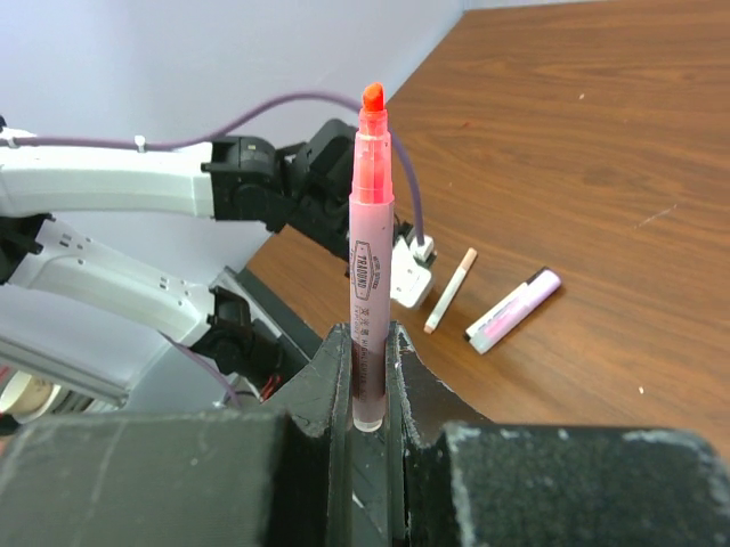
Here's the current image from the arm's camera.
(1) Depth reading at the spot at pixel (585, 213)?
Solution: 52 centimeters
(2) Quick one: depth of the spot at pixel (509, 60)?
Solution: 76 centimeters
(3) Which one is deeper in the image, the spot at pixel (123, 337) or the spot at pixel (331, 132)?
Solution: The spot at pixel (123, 337)
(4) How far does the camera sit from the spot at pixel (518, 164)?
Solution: 62 centimeters
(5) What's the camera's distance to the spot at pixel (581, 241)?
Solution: 50 centimeters
